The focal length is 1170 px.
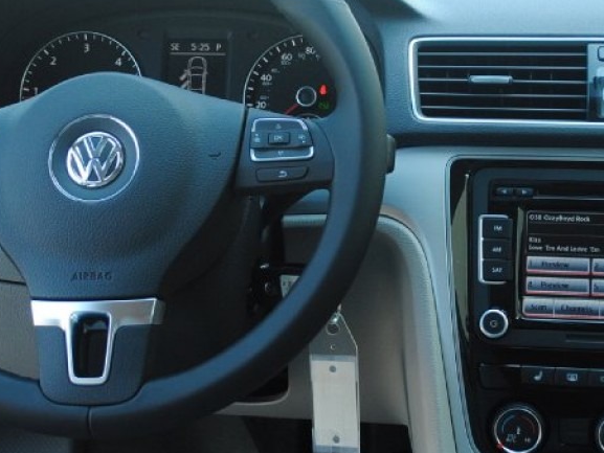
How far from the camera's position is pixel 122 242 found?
1.44 meters

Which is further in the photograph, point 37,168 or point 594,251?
point 594,251

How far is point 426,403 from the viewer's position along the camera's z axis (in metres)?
1.95

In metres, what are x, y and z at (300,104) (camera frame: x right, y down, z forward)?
(0.00, -0.20, 1.91)

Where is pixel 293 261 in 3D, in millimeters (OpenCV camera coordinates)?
(-13, 55, 1883)

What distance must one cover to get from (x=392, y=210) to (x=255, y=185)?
415mm

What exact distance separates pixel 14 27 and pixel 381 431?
1153 mm

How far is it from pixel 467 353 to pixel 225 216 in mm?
596

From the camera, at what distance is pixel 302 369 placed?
2015 millimetres

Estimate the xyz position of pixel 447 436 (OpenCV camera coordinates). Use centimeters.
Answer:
(24, 35, 197)

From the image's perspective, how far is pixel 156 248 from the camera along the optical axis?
145 centimetres

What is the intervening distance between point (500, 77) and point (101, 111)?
69 cm

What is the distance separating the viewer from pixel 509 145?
1.84 meters

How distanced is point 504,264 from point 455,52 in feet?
1.14

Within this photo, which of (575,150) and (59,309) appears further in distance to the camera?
(575,150)

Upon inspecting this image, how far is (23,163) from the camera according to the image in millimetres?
1490

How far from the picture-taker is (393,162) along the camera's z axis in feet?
5.01

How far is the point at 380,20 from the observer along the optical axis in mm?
1897

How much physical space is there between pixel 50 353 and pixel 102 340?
0.21 ft

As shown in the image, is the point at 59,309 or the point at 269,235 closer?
the point at 59,309

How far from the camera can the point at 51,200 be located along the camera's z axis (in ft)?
4.80
